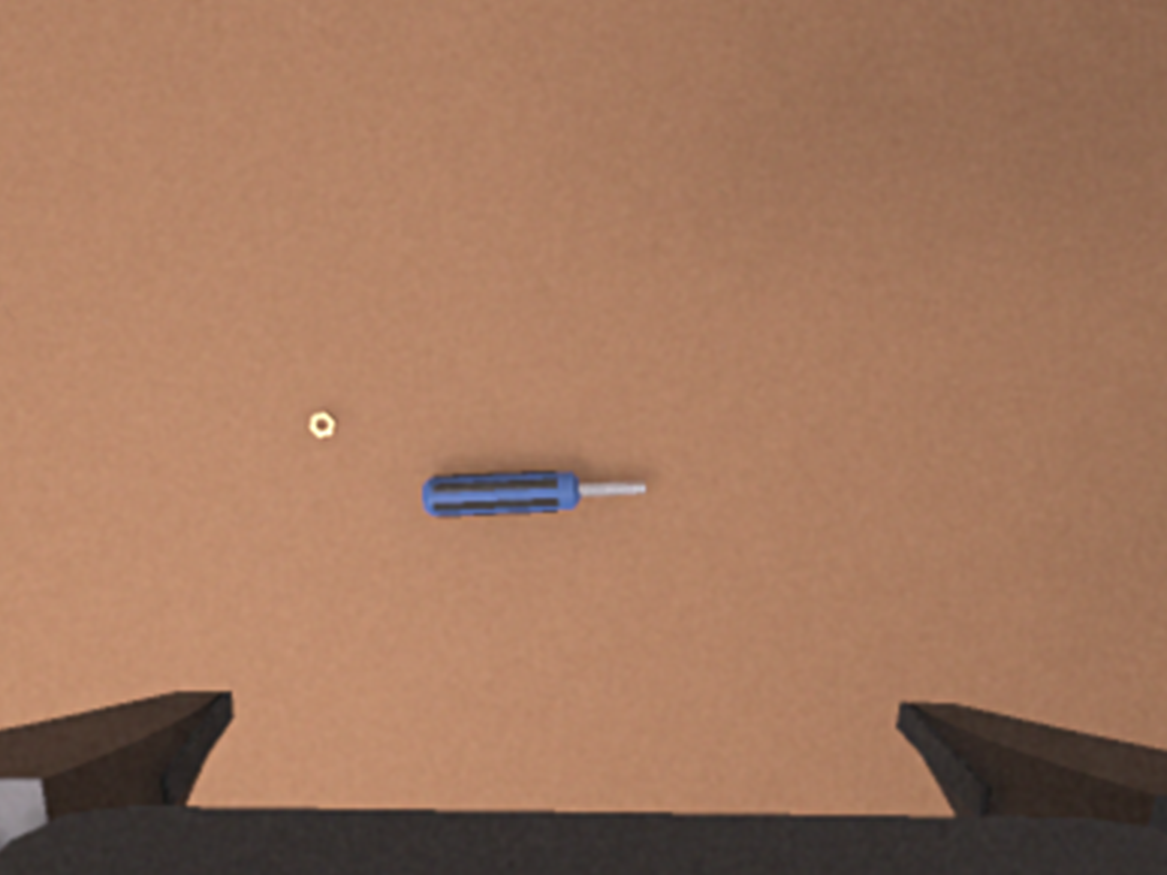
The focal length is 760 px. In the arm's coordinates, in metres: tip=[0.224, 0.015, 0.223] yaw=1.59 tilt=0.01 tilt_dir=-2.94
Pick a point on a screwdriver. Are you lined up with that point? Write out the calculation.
Screwdriver: at (514, 493)
Spot straight below the gripper: (534, 452)
Error right in the picture ≈ -0.009 m
Error up in the picture ≈ -0.016 m
Picture right, in the arm's axes = (cos(yaw), sin(yaw)) = (cos(1.59), sin(1.59)) = (-0.019, 1.000)
Picture up, in the arm's axes = (-sin(yaw), cos(yaw)) = (-1.000, -0.019)
Move = error right · picture right + error up · picture up = -0.009 · (-0.019, 1.000) + (-0.016) · (-1.000, -0.019) = (0.016, -0.009) m
New position = tip + move = (0.224, 0.015) + (0.016, -0.009) = (0.240, 0.006) m
Length of the move = √(0.016² + (-0.009)²) = 0.018 m
Lined up (within 0.02 m)? 0.018 < 0.02, so yes
